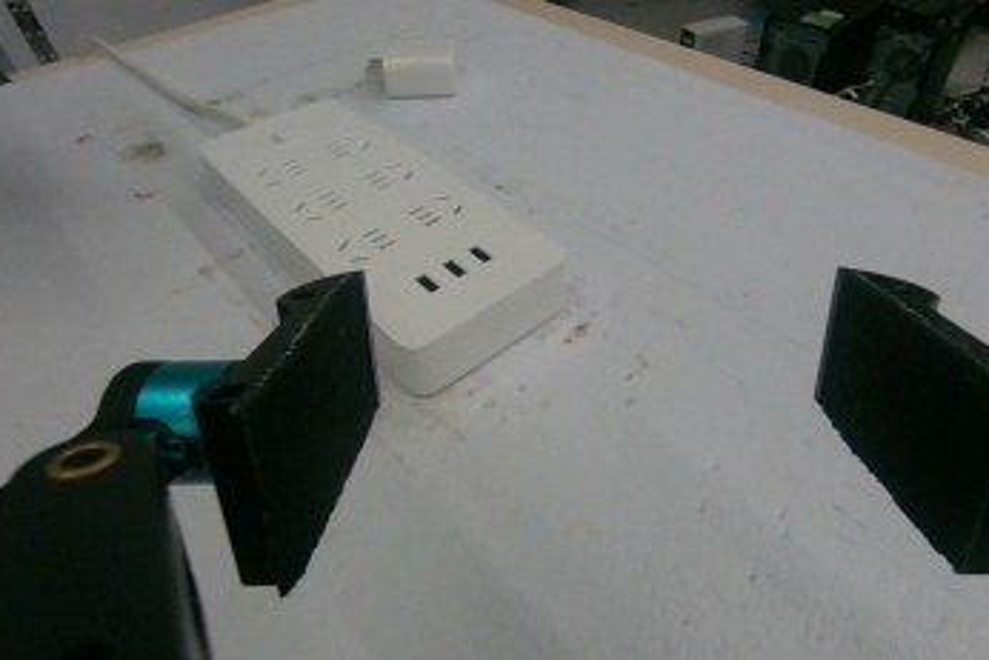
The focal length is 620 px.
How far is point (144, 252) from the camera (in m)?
0.325
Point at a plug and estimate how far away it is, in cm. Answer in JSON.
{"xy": [415, 70], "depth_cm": 43.0}
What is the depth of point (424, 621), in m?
0.195
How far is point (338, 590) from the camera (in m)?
0.202
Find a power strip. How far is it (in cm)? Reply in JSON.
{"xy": [341, 198], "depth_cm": 30.5}
